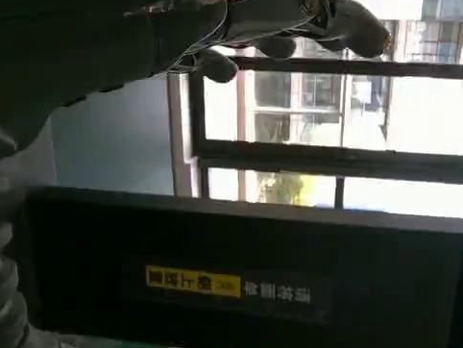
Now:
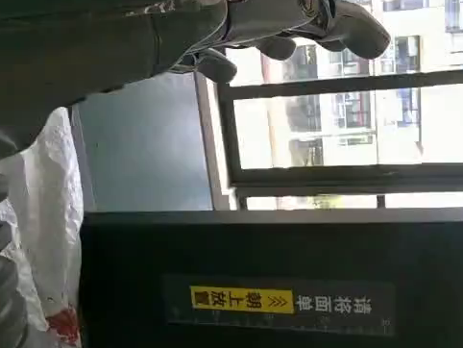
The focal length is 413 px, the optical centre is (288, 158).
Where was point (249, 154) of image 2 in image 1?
[214, 123]
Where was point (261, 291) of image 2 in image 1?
[212, 275]
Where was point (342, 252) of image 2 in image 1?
[291, 246]
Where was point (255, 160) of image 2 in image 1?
[220, 129]
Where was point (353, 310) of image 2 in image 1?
[294, 297]
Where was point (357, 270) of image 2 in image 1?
[303, 264]
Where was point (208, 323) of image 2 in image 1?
[161, 300]
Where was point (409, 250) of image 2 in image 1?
[352, 250]
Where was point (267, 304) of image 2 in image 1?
[216, 287]
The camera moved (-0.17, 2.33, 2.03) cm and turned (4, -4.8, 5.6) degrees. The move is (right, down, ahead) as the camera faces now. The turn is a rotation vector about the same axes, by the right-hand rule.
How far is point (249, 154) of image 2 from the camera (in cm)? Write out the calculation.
Match in image 1: (214, 123)
Lens distortion: small
Corrected for the turn = (214, 123) rotated by (-4, 4.8, -5.6) degrees = (248, 158)
Shift in y = 158 - 154 = 4 px, too small to triangulate
Depth by eye: about 254.0 cm
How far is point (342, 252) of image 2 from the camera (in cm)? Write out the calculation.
Match in image 1: (291, 246)
Lens distortion: small
Corrected for the turn = (291, 246) rotated by (-4, 4.8, -5.6) degrees = (336, 275)
Shift in y = 275 - 252 = 23 px
Pixels from centre = 275 - 158 = 117 px
Depth = (focal length * move down - pixels from centre * move ahead) / shift = (413 * 2.33 - 117 * 2.03) / 23 = (962.29 - 237.51) / 23 = 724.78 / 23 = 31.5 cm
